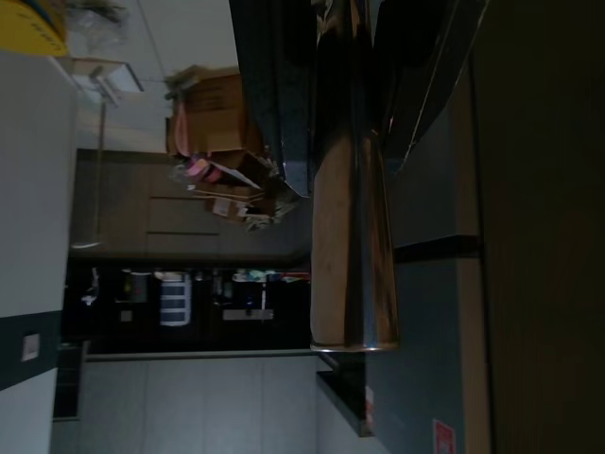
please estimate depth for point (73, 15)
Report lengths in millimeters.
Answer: 1020
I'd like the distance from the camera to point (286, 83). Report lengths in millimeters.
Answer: 66
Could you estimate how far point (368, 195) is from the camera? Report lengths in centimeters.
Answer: 7.2
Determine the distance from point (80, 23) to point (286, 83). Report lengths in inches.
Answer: 50.5
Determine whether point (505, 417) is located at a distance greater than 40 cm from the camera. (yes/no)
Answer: Yes.
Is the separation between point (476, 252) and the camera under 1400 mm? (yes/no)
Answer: Yes.
